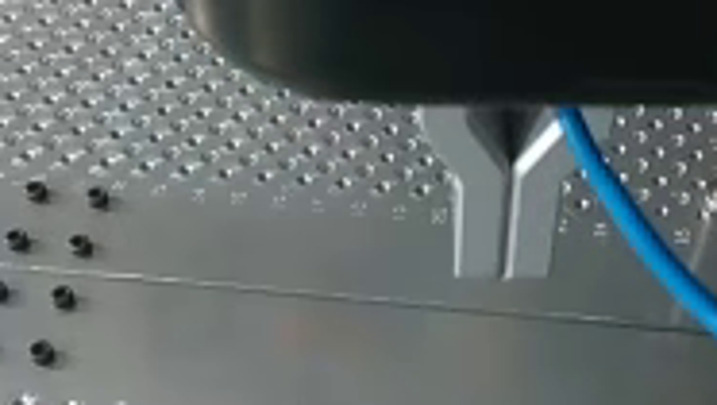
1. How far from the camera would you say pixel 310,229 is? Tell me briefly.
Approximately 56.8 cm.
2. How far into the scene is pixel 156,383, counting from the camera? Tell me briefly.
Somewhere near 51.3 cm.
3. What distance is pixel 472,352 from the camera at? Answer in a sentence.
It's roughly 52.3 cm from the lens.
